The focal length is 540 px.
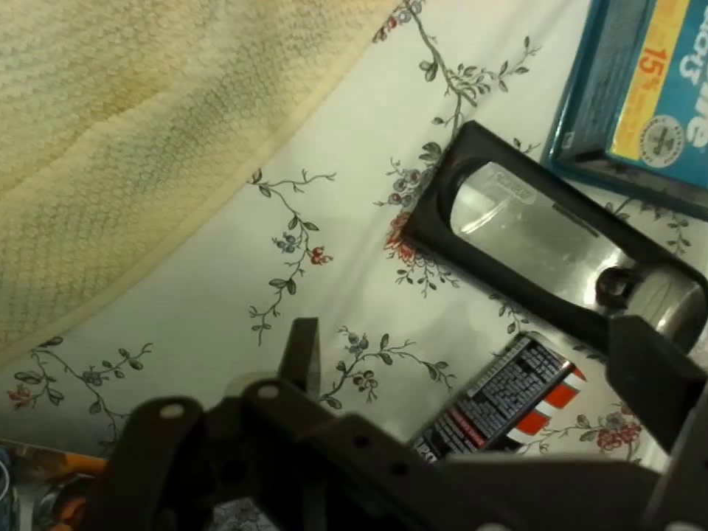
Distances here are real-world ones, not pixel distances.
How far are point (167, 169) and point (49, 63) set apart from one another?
5.0cm

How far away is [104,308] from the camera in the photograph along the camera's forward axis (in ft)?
0.745

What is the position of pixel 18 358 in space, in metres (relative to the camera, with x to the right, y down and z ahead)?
(-0.139, 0.039, 0.227)

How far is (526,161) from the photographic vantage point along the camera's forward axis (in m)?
0.232

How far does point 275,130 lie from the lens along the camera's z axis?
0.730 ft

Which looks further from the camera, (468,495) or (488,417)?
(488,417)

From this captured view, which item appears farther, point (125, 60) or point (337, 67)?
point (337, 67)

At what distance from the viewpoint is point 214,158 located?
218 millimetres

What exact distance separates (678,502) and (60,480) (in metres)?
0.226

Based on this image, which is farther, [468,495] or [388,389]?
[388,389]

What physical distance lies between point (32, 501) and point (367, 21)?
9.23 inches

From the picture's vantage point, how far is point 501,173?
9.01 inches

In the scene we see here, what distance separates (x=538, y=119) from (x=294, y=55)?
0.364ft

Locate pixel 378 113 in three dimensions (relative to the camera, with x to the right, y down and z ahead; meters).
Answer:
(0.011, -0.065, 0.230)

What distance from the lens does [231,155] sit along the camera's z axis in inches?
8.66

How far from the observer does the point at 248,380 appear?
0.239 m

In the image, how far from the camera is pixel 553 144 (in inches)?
9.57

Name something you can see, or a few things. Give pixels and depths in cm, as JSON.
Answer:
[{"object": "Gillette box", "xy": [680, 110], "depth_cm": 22.0}]
